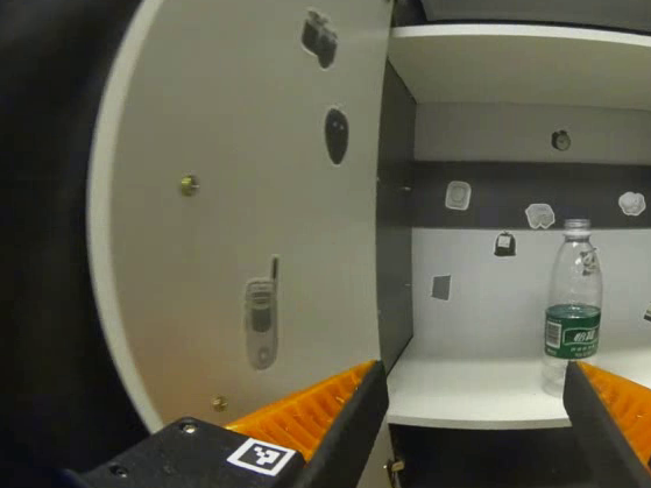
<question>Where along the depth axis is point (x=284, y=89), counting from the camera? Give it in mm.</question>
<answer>About 172 millimeters.</answer>
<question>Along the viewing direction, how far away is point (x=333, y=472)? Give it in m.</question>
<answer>I'd say 0.093 meters.</answer>
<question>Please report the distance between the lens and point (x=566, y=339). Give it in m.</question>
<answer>Looks like 0.310 meters.</answer>
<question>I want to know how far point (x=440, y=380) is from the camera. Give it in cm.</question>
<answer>It's about 43.1 centimeters away.</answer>
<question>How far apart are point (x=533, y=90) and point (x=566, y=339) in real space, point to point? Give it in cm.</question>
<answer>approx 39.2 centimeters</answer>
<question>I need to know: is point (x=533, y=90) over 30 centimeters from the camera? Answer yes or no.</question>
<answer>Yes</answer>
